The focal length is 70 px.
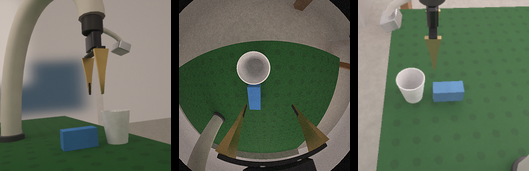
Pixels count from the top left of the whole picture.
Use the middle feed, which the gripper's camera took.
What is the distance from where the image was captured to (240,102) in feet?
0.96

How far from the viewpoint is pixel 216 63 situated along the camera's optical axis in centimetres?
22.5

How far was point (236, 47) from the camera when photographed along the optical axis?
0.687ft

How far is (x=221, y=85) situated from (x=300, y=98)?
36.7 cm

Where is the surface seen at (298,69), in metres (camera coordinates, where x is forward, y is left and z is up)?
(0.244, -0.134, 0.063)

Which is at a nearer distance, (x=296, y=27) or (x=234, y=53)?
(x=234, y=53)

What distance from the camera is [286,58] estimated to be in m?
0.23

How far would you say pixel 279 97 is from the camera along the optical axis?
28.4 cm

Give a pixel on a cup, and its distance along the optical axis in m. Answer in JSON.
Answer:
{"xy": [253, 67], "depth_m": 0.236}

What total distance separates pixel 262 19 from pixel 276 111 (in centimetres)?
112.1

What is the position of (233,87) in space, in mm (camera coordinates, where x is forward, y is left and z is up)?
(265, 129, -8)

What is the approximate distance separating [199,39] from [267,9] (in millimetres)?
1292

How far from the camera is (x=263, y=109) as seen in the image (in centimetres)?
30.7

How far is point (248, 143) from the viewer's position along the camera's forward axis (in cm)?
46.9

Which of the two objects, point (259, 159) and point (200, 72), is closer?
point (200, 72)

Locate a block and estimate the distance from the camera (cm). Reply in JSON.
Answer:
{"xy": [254, 96], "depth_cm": 22.4}

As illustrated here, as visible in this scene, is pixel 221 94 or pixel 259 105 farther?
pixel 221 94

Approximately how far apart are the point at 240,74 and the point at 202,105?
1.379 feet

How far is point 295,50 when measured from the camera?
217 millimetres
